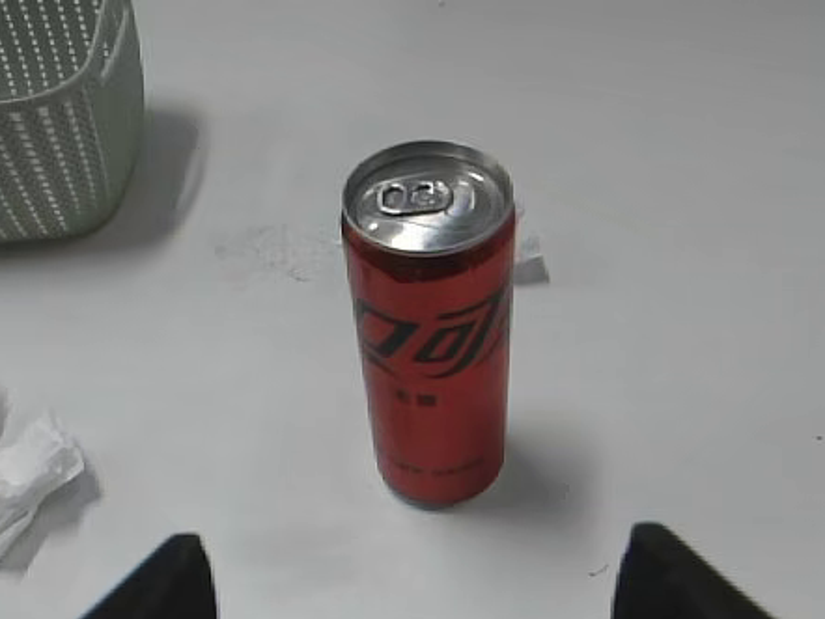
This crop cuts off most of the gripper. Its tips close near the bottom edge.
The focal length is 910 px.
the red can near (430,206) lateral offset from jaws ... 0.3 in right
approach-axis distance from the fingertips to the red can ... 7.2 in
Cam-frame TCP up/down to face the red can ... Up
